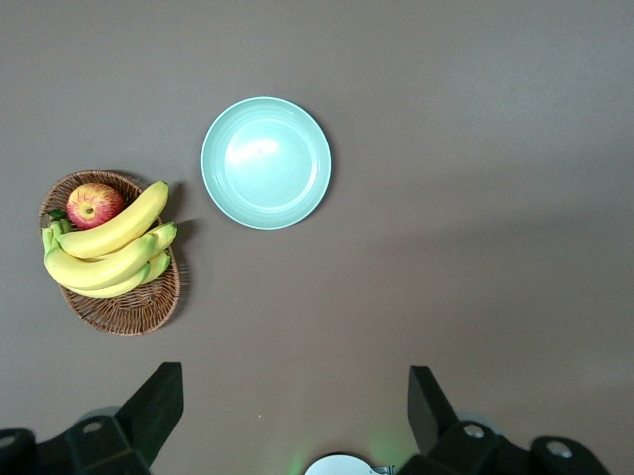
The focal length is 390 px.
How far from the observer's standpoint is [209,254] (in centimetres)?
64.2

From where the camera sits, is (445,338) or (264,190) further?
(445,338)

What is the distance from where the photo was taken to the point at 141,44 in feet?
1.87

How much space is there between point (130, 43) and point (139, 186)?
0.21 m

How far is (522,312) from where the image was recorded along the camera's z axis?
0.65 metres

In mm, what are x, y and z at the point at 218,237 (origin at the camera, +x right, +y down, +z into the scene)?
(-168, -6, 635)

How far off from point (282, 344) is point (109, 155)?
424mm

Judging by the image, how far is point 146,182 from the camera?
617 millimetres

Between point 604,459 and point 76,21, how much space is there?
3.796ft

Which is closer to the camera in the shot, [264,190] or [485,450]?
[485,450]

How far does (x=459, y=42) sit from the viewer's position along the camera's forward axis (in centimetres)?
55.8

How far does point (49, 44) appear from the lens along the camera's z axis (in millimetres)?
574

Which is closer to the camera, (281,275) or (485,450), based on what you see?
(485,450)

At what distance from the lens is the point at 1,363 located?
70.2 centimetres

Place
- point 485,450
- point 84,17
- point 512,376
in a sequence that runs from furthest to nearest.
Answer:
point 512,376, point 84,17, point 485,450

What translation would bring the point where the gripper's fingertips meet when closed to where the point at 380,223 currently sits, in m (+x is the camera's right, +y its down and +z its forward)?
(0.108, -0.092, 0.456)

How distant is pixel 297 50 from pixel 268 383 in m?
0.56

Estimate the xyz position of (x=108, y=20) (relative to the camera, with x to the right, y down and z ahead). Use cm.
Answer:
(-31.4, -32.9, 56.4)

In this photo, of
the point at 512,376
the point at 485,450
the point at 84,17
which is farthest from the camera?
the point at 512,376

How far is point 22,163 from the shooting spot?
0.62 m

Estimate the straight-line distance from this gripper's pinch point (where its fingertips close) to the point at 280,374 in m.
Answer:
0.56

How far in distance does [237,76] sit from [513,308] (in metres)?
0.58

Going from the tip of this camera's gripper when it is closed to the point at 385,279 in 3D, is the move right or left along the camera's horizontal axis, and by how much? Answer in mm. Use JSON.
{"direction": "right", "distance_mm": 120}

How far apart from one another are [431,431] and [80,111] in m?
0.68

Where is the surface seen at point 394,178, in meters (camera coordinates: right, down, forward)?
(0.117, -0.099, 0.604)

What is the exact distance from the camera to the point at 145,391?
12.5cm

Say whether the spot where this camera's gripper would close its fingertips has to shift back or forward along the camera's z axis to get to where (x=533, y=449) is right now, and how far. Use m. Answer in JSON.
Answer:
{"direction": "back", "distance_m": 0.068}
